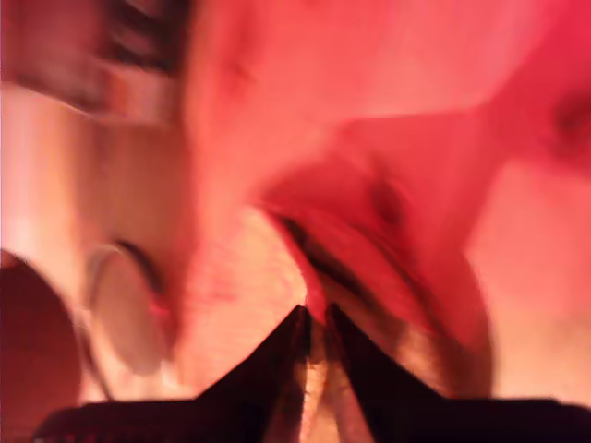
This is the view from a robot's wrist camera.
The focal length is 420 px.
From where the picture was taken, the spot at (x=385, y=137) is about 20.1 cm away.
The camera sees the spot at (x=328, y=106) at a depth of 22.3 cm.
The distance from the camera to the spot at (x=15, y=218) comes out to 65.8 cm.
